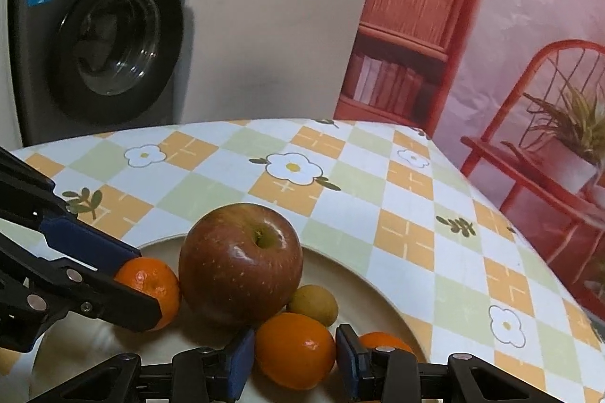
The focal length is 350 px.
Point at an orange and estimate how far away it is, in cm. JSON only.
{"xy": [295, 350], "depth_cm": 14.0}
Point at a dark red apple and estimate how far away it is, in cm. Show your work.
Location: (240, 259)
Endpoints: (179, 265), (302, 265)
Apparent size = 302 − 179 = 123 px
True size ≈ 6.1 cm
Distance = focal length × true size / apparent size = 350 × 6.1 / 123 = 17.4 cm
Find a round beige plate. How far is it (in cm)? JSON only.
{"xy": [80, 342], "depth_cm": 15.0}
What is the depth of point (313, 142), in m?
0.380
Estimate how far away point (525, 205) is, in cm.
67.7
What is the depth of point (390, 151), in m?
0.414
